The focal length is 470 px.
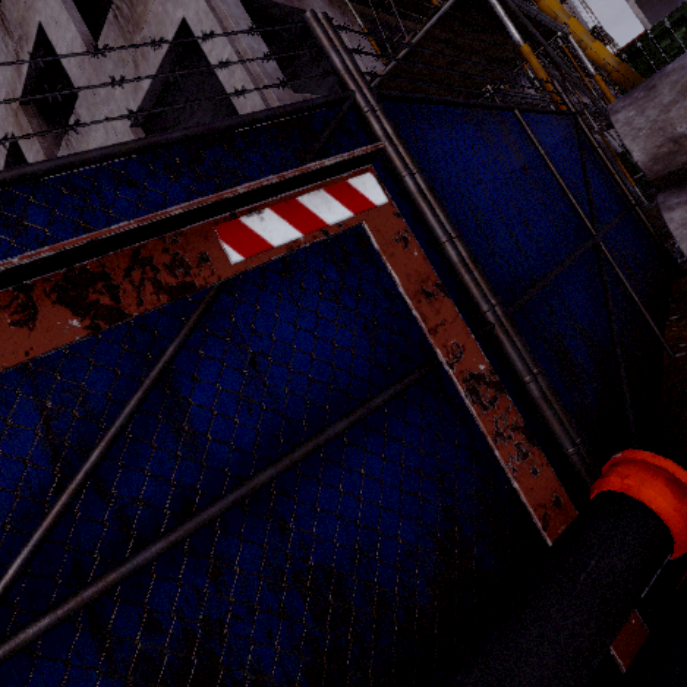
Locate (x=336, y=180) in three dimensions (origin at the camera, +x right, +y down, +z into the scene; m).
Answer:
(-0.02, -0.51, 1.41)

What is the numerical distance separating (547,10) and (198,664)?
17122 millimetres

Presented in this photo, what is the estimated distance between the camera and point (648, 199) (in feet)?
73.2

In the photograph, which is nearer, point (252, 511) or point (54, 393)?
point (54, 393)

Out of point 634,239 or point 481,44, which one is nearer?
point 634,239

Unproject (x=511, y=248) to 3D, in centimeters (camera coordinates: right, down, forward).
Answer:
(87, -51, 245)

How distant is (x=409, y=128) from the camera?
2219mm

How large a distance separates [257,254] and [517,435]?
0.94m

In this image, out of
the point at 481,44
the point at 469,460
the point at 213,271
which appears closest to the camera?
the point at 213,271

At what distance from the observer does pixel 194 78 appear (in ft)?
32.3

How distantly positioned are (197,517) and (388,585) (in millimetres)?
675

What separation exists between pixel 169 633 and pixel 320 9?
11.4 metres

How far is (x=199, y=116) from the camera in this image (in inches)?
444

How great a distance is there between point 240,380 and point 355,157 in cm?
78

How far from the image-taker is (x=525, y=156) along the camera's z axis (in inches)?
129

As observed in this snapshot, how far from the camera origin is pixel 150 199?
1.52 meters

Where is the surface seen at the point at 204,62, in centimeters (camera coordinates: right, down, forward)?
(-304, -615, 955)

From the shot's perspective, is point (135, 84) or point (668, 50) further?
point (668, 50)

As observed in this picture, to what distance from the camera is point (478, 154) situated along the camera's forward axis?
269 cm

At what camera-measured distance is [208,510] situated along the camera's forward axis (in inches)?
51.3

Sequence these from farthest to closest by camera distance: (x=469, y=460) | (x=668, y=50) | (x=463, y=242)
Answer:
(x=668, y=50) → (x=463, y=242) → (x=469, y=460)

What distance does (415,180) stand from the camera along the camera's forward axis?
6.22ft

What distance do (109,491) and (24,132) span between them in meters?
15.6
